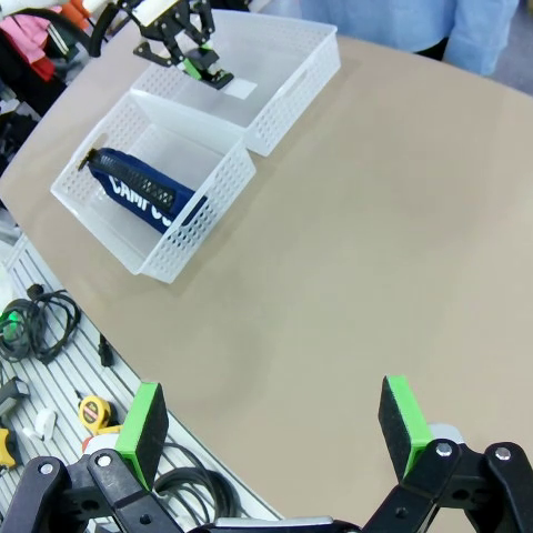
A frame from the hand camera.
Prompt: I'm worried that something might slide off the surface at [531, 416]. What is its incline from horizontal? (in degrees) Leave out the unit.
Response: 0

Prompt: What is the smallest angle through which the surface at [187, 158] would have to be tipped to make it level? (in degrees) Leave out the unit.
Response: 0

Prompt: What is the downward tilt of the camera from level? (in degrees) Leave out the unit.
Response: 60

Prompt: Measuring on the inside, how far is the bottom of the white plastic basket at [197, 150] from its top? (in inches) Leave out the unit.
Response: 2.9

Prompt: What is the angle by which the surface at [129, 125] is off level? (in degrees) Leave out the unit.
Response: 82

